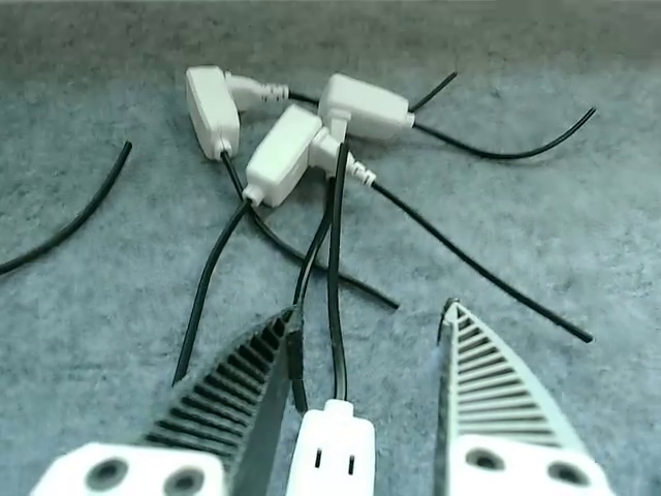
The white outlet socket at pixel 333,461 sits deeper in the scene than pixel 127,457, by 4 inches.
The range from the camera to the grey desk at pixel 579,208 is 11 inches.
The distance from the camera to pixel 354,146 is 11 inches.
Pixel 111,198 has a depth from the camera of 10 inches.
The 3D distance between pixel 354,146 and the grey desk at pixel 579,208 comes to 6 inches.
